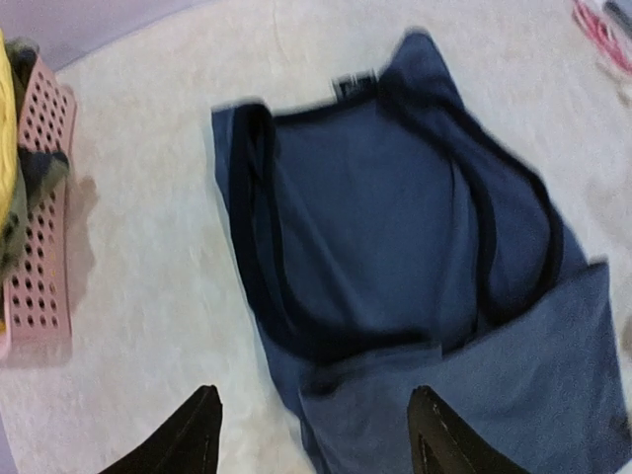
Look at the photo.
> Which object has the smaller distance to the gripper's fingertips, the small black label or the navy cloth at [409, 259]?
The navy cloth.
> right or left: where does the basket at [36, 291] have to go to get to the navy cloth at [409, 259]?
Right.
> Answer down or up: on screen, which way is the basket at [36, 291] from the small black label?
Down.
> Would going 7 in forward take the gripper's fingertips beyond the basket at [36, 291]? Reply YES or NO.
YES.
